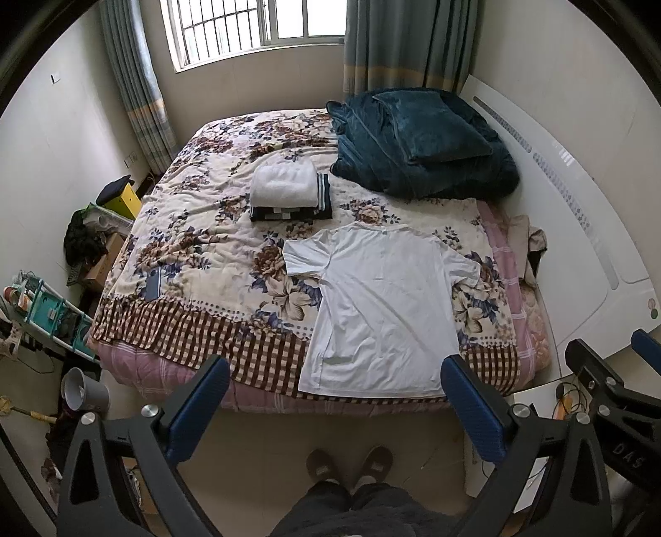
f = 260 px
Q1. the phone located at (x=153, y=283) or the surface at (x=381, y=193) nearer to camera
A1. phone located at (x=153, y=283)

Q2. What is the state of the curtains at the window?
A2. The curtains are drawn apart, leaving the window uncovered between them.

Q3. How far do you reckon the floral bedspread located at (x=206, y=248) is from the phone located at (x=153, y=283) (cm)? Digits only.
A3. 25.4

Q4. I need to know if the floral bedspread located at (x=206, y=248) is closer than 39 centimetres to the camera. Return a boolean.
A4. False

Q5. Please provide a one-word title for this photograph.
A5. Laundry

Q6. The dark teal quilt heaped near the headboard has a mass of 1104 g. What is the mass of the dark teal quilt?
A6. 1104 g

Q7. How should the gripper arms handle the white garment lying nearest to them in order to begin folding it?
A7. Grasp the fabric gently at its edges and lift it slowly so that it does not bunch up.

